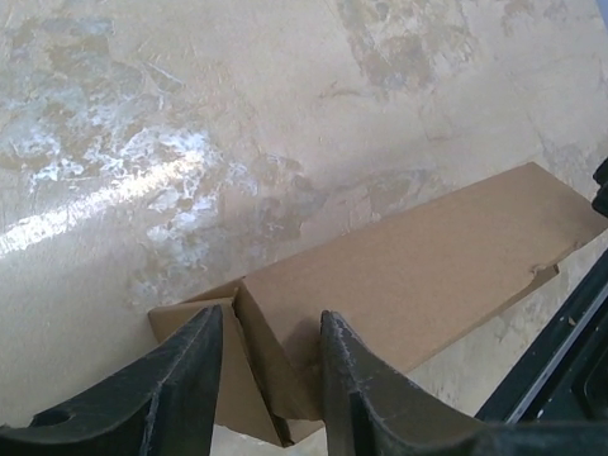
### Looking at this photo, would you say the box at (428, 262) is nearer to the camera than the surface at (181, 229)? Yes or no?
yes

### What distance is the surface at (222, 417) from the camera at in cm? Just the number.
18.3

### camera to the surface at (19, 136) distance pls
I need it in cm. Just the number.
21.0

### depth of the surface at (409, 312)
I need it in cm. Just the number.
16.8

### In this picture, how far from the camera is the surface at (521, 118) in cm? Just the number.
42.9

